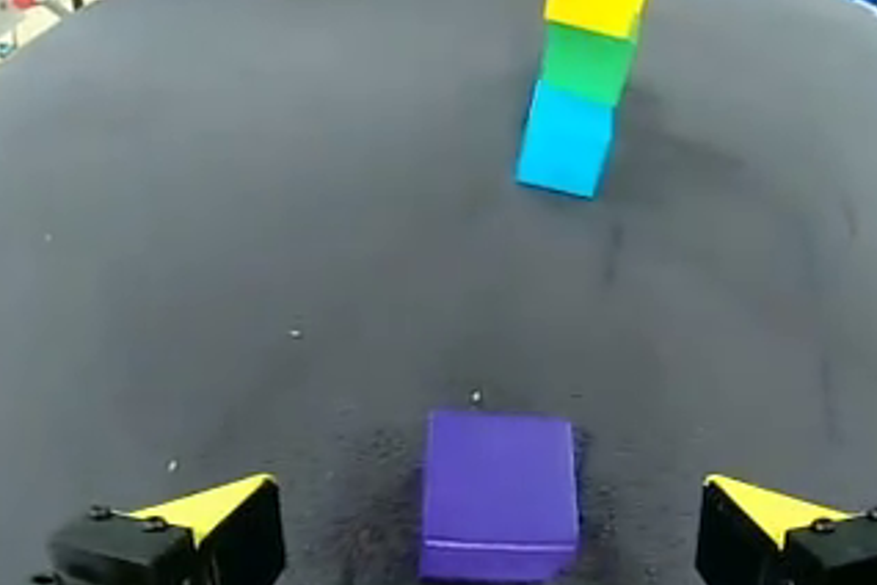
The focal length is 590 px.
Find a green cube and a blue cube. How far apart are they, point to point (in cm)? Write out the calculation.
Green cube: pixel (583, 64), depth ≈ 19.7 cm
Blue cube: pixel (569, 128), depth ≈ 20.3 cm
Offset in the image plane ≈ 2.3 cm
Depth offset = 20.3 − 19.7 = 0.6 cm
Straight-line distance = √(offset in the image plane² + depth offset²) = √(2.3² + 0.6²) = 2.4 cm
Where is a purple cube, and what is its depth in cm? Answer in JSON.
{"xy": [503, 509], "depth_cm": 10.5}
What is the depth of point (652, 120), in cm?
27.2
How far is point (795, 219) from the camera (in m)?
0.238
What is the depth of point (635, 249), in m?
0.206
